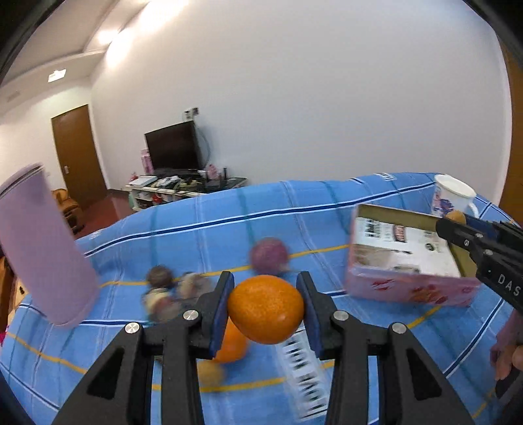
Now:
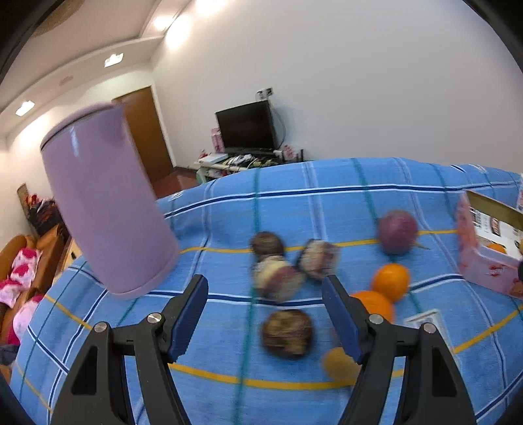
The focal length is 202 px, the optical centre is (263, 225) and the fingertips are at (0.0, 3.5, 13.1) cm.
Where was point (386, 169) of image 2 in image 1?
[270, 195]
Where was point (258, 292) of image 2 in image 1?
[150, 317]
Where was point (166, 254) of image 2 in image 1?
[90, 288]
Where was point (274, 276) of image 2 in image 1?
[156, 305]
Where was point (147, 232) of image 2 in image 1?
[71, 273]
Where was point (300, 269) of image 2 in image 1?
[176, 299]
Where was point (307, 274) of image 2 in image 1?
[182, 302]
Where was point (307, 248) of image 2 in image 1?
[181, 281]
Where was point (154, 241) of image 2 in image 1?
[78, 279]
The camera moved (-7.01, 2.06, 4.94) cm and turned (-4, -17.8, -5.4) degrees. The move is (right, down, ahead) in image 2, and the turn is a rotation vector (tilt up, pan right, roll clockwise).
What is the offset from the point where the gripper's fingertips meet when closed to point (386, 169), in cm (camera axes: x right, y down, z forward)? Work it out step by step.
In image 1: (270, 195)
Lens distortion: too large to triangulate
Depth by eye ≈ 25.8 cm
Right of the camera ≈ 18.7 cm
Down from the camera ≈ -8.5 cm
From the fingertips = (right, down, depth) − fingertips = (18.7, -8.5, 25.8) − (0.0, 3.5, 13.1) = (18.7, -12.0, 12.7) cm
Would the fingertips close on that exact spot? no
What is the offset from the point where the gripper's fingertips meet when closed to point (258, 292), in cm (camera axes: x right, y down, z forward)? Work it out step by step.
In image 1: (150, 317)
Lens distortion: too large to triangulate
Depth by eye ≈ 18.2 cm
Right of the camera ≈ -0.5 cm
Down from the camera ≈ 6.3 cm
From the fingertips = (right, down, depth) − fingertips = (-0.5, 6.3, 18.2) − (0.0, 3.5, 13.1) = (-0.5, 2.8, 5.1) cm
Would the fingertips close on that exact spot? no
